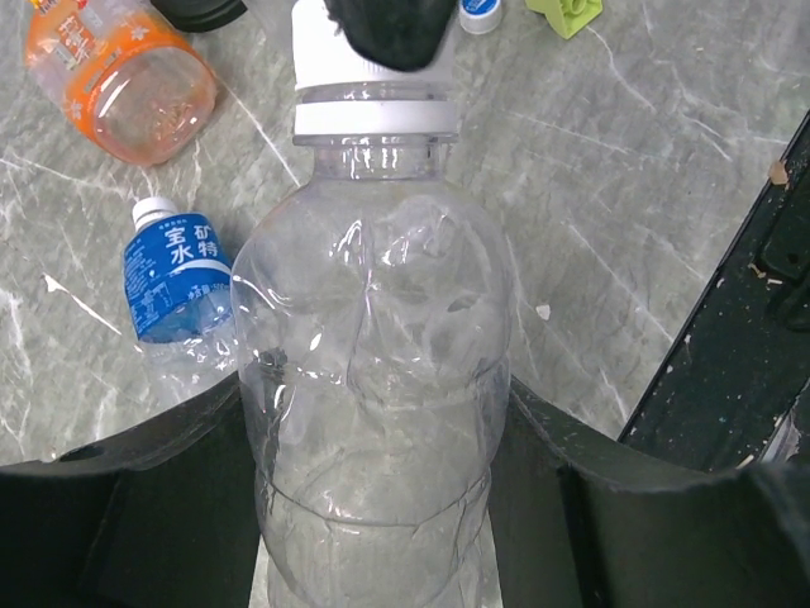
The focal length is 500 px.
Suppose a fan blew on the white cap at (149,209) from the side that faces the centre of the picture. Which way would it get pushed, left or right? Left
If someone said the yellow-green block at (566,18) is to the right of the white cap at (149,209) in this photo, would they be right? Yes
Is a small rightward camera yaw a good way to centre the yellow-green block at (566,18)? Yes
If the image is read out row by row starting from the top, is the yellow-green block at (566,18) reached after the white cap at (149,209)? No
